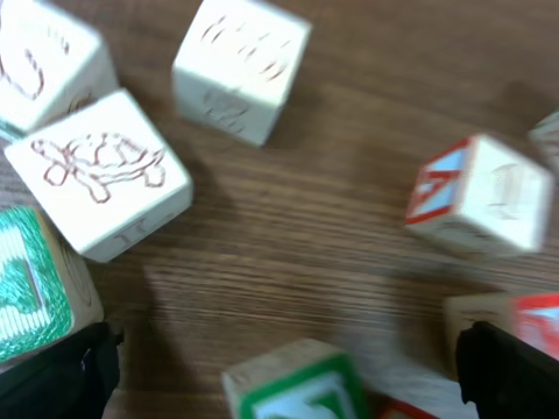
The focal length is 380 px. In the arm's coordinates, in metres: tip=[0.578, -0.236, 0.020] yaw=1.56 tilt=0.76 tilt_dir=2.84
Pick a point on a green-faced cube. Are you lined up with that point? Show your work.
Green-faced cube: at (9, 297)
Where the gripper would land, going straight down: (270, 338)
Error right in the image: about -0.061 m
Error up in the image: about 0.010 m
Image right, in the arm's axes = (cos(yaw), sin(yaw)) = (cos(1.56), sin(1.56)) = (0.011, 1.000)
Image up, in the arm's axes = (-sin(yaw), cos(yaw)) = (-1.000, 0.011)
Move = error right * image right + error up * image up = -0.061 * (0.011, 1.000) + 0.010 * (-1.000, 0.011) = (-0.011, -0.061) m
Goal = tip + move = (0.578, -0.236) + (-0.011, -0.061) = (0.567, -0.297) m
Length of the move = sqrt((-0.011)^2 + (-0.061)^2) = 0.062 m
Lined up (within 0.02 m)? 0.062 >= 0.02, so no
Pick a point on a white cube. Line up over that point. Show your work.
White cube: at (98, 167)
Where the gripper would land, going straight down: (270, 338)
Error right in the image: about -0.048 m
Error up in the image: about 0.039 m
Image right, in the arm's axes = (cos(yaw), sin(yaw)) = (cos(1.56), sin(1.56)) = (0.011, 1.000)
Image up, in the arm's axes = (-sin(yaw), cos(yaw)) = (-1.000, 0.011)
Move = error right * image right + error up * image up = -0.048 * (0.011, 1.000) + 0.039 * (-1.000, 0.011) = (-0.040, -0.048) m
Goal = tip + move = (0.578, -0.236) + (-0.040, -0.048) = (0.538, -0.284) m
Length of the move = sqrt((-0.040)^2 + (-0.048)^2) = 0.062 m
Lined up before the move (within 0.02 m)? 0.062 >= 0.02, so no
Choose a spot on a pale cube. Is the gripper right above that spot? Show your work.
Pale cube: at (15, 57)
Where the gripper would land, going straight down: (270, 338)
Error right in the image: about -0.070 m
Error up in the image: about 0.064 m
Image right, in the arm's axes = (cos(yaw), sin(yaw)) = (cos(1.56), sin(1.56)) = (0.011, 1.000)
Image up, in the arm's axes = (-sin(yaw), cos(yaw)) = (-1.000, 0.011)
Move = error right * image right + error up * image up = -0.070 * (0.011, 1.000) + 0.064 * (-1.000, 0.011) = (-0.065, -0.069) m
Goal = tip + move = (0.578, -0.236) + (-0.065, -0.069) = (0.513, -0.305) m
Length of the move = sqrt((-0.065)^2 + (-0.069)^2) = 0.095 m
Lined up (within 0.02 m)? 0.095 >= 0.02, so no
